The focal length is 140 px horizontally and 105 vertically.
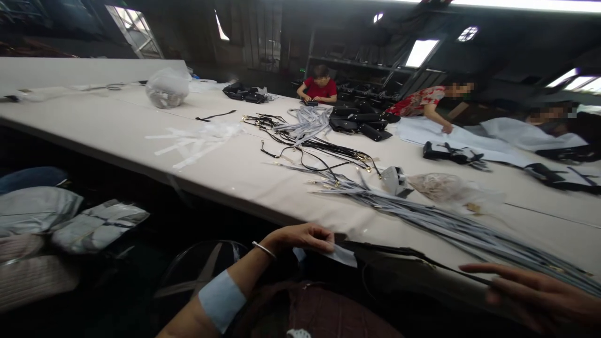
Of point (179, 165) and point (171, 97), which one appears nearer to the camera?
point (179, 165)

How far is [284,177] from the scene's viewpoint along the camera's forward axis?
2.410ft

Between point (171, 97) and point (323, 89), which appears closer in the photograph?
point (171, 97)

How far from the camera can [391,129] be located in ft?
4.97

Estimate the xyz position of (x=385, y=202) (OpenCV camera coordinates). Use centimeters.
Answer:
(40.7, 23.8, 66.1)

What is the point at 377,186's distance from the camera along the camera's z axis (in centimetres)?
73.8

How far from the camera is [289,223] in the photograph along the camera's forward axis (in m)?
0.60

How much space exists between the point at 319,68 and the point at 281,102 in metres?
0.61

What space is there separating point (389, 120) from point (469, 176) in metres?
0.91

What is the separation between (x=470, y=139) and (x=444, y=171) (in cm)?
97.6

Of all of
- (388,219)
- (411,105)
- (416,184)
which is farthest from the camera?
(411,105)

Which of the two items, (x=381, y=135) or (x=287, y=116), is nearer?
(x=381, y=135)

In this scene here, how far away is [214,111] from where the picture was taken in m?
1.28

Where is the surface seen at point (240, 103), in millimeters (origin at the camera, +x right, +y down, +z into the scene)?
(-588, -839, 1525)

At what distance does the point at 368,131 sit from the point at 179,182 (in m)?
1.38

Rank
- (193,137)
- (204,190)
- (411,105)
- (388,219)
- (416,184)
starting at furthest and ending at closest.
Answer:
(411,105) > (193,137) > (416,184) > (204,190) > (388,219)

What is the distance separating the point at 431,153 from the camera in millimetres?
1034

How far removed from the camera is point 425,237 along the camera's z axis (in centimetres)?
56.3

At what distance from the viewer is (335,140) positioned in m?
1.12

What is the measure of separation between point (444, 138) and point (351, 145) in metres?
1.09

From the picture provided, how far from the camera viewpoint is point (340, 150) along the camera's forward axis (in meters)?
0.99

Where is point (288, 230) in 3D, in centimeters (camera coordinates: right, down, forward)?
(-1.7, 19.7, 31.9)

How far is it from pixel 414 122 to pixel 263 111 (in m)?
1.70
